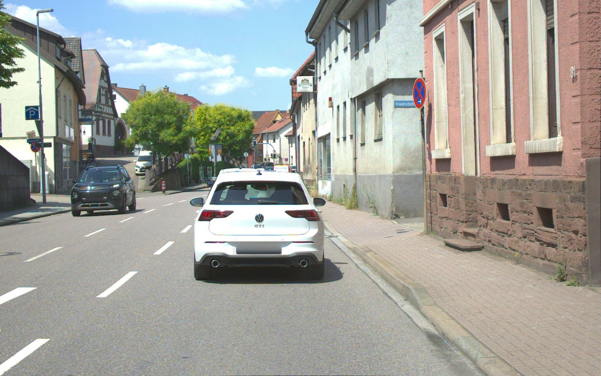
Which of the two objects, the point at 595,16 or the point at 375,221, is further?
the point at 375,221

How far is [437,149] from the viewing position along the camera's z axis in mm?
20462

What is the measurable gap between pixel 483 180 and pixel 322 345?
27.7ft

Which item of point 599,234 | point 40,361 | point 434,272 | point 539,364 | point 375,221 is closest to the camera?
point 539,364

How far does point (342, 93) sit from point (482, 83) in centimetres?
2298

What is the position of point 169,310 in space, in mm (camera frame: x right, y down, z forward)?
(-1377, 1333, 11456)

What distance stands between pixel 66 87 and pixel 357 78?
93.3 ft

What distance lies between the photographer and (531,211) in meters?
13.6

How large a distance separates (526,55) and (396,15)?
1179 cm

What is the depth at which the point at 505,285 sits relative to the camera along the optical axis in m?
12.2

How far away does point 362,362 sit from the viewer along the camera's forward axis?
331 inches

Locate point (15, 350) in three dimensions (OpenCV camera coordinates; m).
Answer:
(-2.36, 1.37, 8.95)

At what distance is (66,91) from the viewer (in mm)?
59125

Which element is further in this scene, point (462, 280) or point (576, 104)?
point (462, 280)

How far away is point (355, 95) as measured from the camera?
35.9 m

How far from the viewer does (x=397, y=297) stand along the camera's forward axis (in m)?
12.5

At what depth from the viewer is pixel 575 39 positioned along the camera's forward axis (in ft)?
38.3

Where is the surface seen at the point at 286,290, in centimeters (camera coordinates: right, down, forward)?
(-14, 130, 1318)

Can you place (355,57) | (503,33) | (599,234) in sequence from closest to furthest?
(599,234) → (503,33) → (355,57)

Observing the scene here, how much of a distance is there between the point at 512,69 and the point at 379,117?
46.8 ft

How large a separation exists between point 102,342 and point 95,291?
12.7 feet

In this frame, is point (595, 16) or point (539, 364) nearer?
point (539, 364)

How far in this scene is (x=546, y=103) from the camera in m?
13.1
